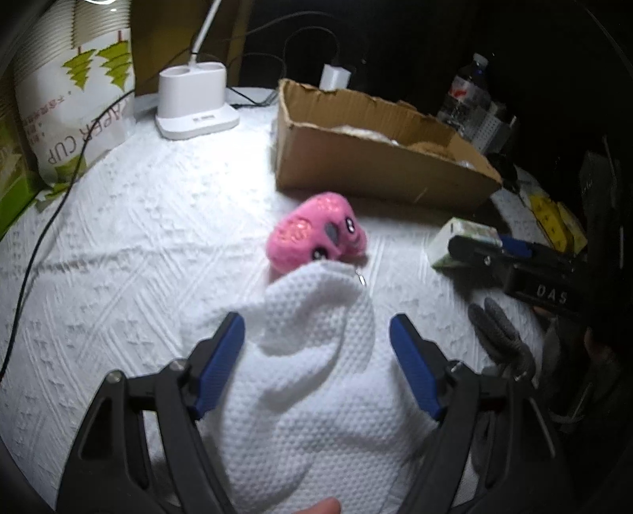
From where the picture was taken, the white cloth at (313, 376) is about 4.5 inches away.
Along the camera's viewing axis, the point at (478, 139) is 16.9 inches out.
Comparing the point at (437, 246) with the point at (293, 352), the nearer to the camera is the point at (293, 352).
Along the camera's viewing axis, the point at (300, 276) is 4.9 inches out.
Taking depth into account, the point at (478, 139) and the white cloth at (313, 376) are 23.7 inches apart.
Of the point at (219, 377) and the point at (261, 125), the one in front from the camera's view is the point at (219, 377).
